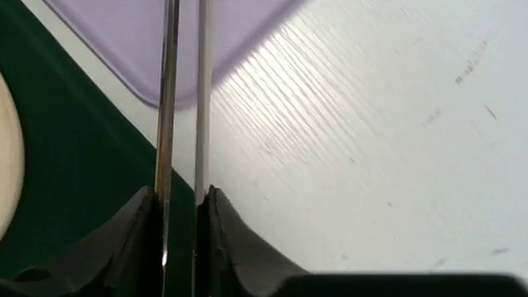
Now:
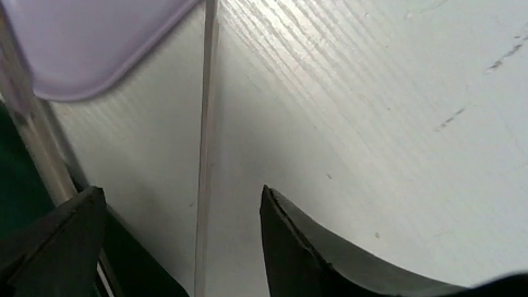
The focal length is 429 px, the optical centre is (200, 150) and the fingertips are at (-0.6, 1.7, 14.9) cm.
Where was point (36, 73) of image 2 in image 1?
[147, 89]
